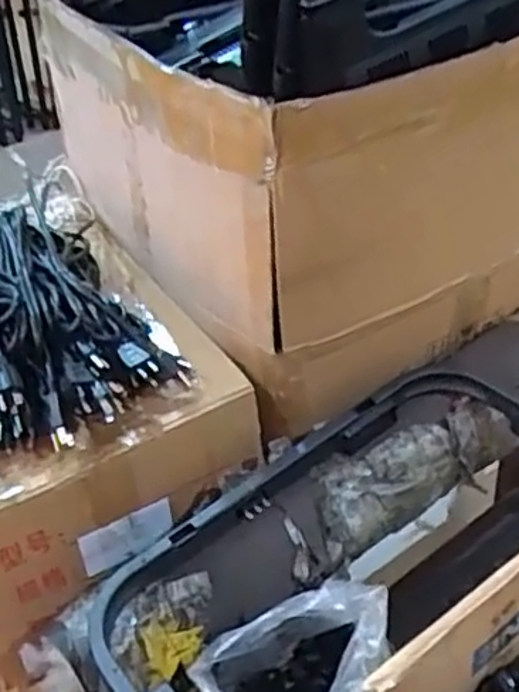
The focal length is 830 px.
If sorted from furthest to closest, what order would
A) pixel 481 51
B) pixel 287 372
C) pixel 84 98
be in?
pixel 84 98 > pixel 287 372 > pixel 481 51

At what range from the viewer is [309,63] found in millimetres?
710

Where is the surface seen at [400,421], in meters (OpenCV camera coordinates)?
(0.154, 0.083, 0.902)

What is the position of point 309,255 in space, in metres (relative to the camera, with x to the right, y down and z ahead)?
(0.049, -0.087, 0.809)

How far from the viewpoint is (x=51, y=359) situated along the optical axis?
0.84 metres

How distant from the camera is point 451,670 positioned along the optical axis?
738 millimetres

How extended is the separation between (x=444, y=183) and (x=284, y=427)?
31.4 centimetres

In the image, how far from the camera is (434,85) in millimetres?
760

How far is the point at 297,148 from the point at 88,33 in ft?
1.23

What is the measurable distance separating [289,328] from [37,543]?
1.073 feet

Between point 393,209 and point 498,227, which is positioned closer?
point 393,209

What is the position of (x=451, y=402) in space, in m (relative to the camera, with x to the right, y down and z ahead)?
(0.212, 0.062, 0.909)

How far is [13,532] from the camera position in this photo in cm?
79.4

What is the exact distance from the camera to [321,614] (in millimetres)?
789

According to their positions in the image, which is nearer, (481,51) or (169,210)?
(481,51)

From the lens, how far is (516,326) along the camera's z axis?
3.304 ft

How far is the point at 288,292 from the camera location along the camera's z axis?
0.82 metres

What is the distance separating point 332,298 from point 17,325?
1.042 ft

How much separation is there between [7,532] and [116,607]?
0.447 ft

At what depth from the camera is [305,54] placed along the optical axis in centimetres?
70.3

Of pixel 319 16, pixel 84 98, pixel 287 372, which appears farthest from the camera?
pixel 84 98

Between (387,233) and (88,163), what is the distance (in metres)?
0.48

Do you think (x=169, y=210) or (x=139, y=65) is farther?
(x=169, y=210)
